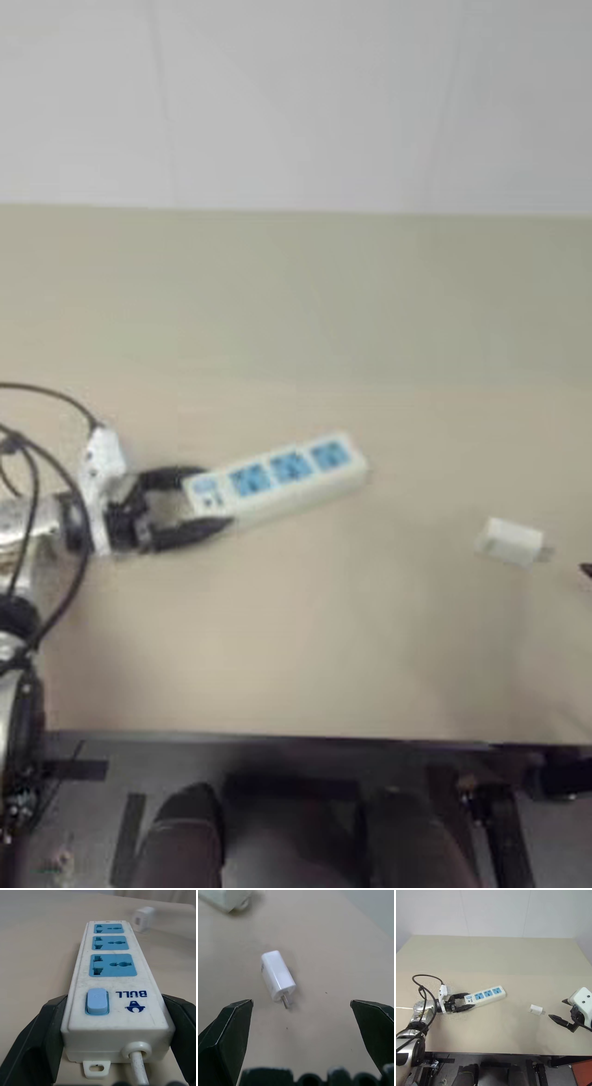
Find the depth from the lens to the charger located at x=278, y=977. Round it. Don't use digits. seventeen centimetres
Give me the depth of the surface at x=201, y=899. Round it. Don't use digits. twenty-two centimetres
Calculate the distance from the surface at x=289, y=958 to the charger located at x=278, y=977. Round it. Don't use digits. six centimetres
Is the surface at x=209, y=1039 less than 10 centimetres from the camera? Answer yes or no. yes
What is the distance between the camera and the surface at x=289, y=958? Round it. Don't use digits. twenty-three centimetres
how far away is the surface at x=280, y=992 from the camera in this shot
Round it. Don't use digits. eighteen centimetres
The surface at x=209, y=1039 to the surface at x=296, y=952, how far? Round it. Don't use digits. nineteen centimetres
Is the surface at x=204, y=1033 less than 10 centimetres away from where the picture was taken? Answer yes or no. yes
